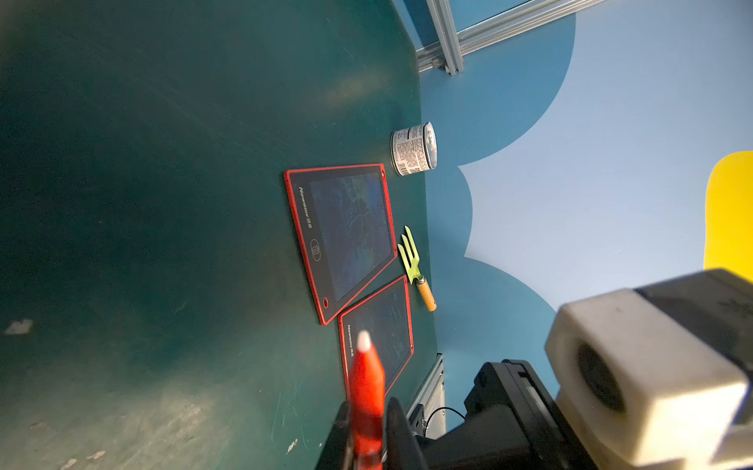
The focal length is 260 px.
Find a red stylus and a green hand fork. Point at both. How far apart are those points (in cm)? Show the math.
Red stylus: pixel (367, 379), depth: about 8.0 cm
Green hand fork: pixel (411, 266), depth: about 50.4 cm
Difference across the image: about 7.9 cm
Depth difference = 50.4 - 8.0 = 42.4 cm
Total distance = sqrt(difference across the image^2 + depth difference^2) = sqrt(7.9^2 + 42.4^2) = 43.1 cm
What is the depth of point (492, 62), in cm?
57.4
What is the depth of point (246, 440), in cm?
18.3
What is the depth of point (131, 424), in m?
0.13
